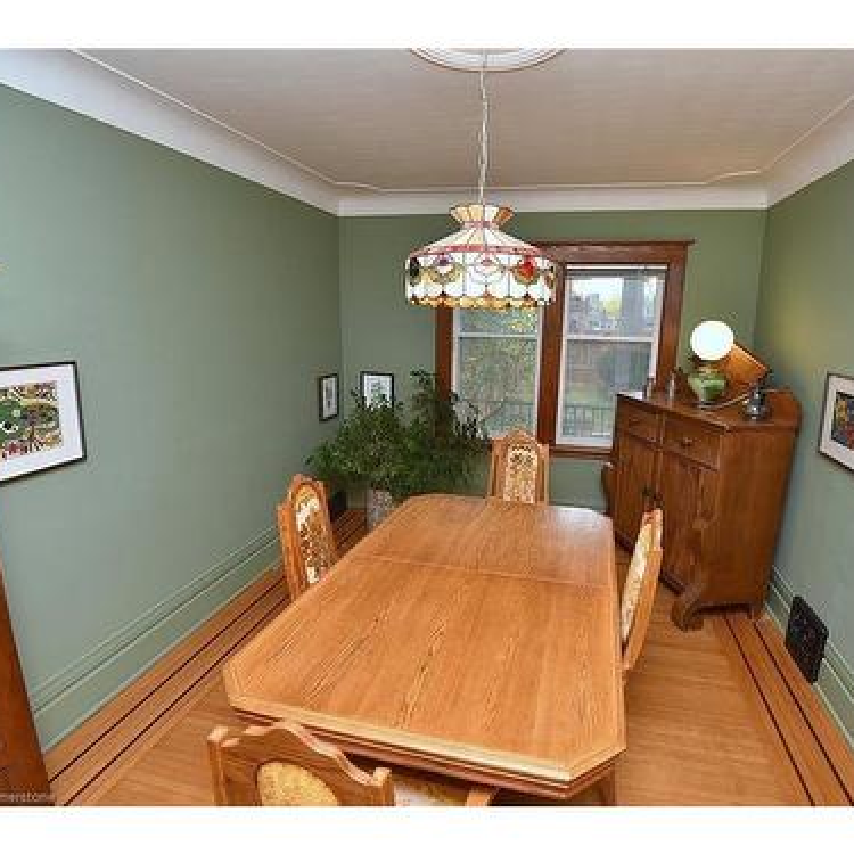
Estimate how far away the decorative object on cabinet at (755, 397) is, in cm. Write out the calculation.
Opposite edges: (760, 376), (757, 420)
Actual size ≈ 22.5 cm
Size in pixels = √((760 - 757)² + (420 - 376)²) = 44 px
Focal length ≈ 510 px
Depth = focal length × actual size / size in pixels = 510 × 22.5 / 44 = 260.8 cm
